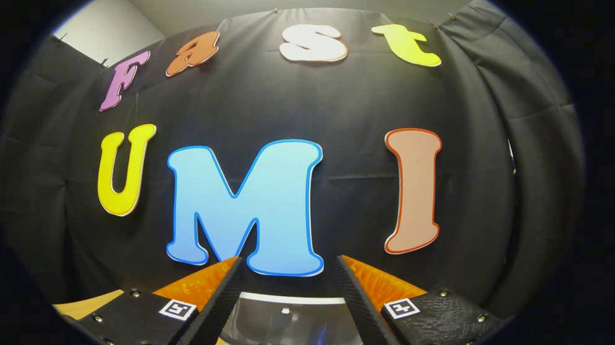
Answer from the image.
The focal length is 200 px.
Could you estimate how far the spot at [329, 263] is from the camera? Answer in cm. 33 cm
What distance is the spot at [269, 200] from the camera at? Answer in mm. 339 mm
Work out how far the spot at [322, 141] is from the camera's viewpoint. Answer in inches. 14 in
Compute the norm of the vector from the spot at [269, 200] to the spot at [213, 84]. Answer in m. 0.37 m
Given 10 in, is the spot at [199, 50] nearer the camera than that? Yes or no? no
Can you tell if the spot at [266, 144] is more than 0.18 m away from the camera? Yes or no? yes
